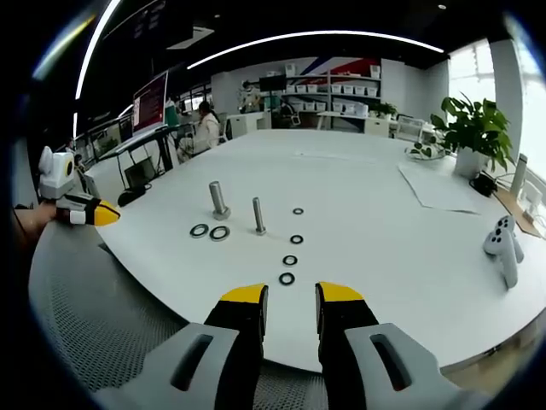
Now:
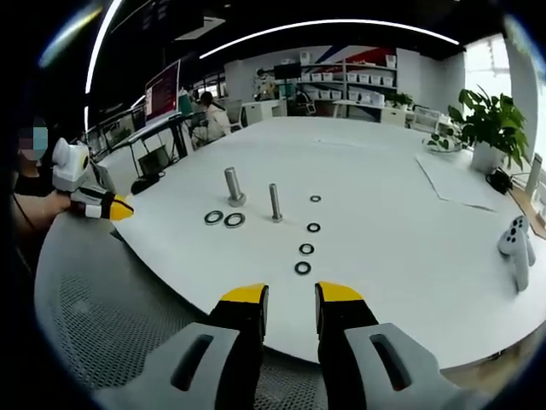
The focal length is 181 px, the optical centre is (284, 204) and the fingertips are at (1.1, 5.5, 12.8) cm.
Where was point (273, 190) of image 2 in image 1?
[256, 203]
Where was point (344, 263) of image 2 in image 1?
[327, 272]
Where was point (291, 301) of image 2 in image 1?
[276, 311]
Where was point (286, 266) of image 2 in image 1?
[270, 277]
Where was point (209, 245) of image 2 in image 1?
[195, 258]
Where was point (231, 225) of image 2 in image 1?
[216, 238]
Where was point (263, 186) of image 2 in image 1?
[246, 200]
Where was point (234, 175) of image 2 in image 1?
[218, 189]
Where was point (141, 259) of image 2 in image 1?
[129, 271]
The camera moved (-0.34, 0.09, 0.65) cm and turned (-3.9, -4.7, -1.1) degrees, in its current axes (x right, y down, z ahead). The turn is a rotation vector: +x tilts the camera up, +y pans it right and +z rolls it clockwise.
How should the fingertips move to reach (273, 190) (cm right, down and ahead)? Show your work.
Match in image 1: (256, 203)
Lens distortion: small
Corrected for the turn = (256, 203) rotated by (3.9, 4.7, 1.1) degrees = (271, 190)
Parallax in x = 271 − 273 = -2 px, too small to triangulate
Depth by eye ≈ 24.6 cm
Right of the camera = (x − centre x) × depth ÷ focal length = (273 − 284) × 24.6 ÷ 181 = -1.5 cm
Down from the camera = (y − centre y) × depth ÷ focal length = (190 − 204) × 24.6 ÷ 181 = -1.9 cm
From the fingertips = (right, down, depth) − fingertips = (-1.5, -1.9, 24.6) − (1.1, 5.5, 12.8) = (-2.6, -7.4, 11.8) cm
Between the fingers? no
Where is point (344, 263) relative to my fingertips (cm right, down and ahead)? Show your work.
Match in image 1: (327, 272)
Lens distortion: small
Corrected for the turn = (327, 272) rotated by (3.9, 4.7, 1.1) degrees = (341, 261)
Parallax in x = 341 − 344 = -3 px, too small to triangulate
Depth by eye ≈ 20.1 cm
Right of the camera ≈ 7.2 cm
Down from the camera ≈ 7.1 cm
From the fingertips = (right, down, depth) − fingertips = (7.2, 7.1, 20.1) − (1.1, 5.5, 12.8) = (6.1, 1.6, 7.3) cm
Between the fingers? no
